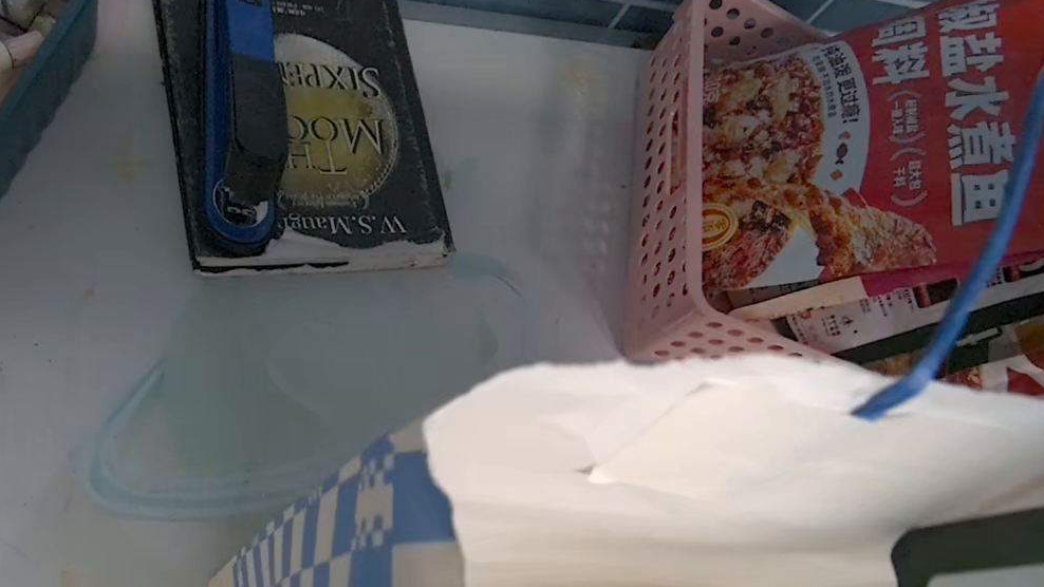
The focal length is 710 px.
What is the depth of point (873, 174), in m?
0.410
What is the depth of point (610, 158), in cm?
51.4
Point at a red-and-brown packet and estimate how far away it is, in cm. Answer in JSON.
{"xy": [857, 145], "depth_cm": 41.9}
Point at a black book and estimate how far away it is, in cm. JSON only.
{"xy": [357, 214], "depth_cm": 40.4}
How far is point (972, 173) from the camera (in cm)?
38.6
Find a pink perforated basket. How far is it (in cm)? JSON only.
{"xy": [730, 25], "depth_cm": 50.3}
